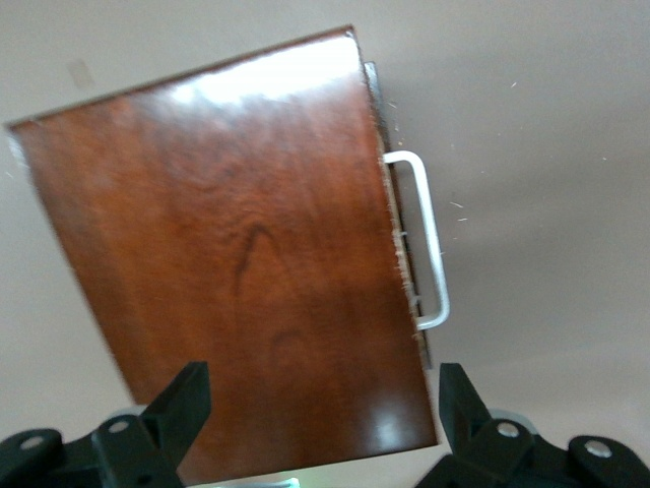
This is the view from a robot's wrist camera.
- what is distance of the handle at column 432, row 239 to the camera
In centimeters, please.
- 34.9 centimeters
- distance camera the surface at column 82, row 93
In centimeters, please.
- 47.6 centimeters
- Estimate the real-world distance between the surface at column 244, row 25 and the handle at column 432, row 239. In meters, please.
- 0.325 meters
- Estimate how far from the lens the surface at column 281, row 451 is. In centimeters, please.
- 36.0 centimeters
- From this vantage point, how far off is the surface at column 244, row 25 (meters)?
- 0.447 meters
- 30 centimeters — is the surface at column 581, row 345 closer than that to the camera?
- No
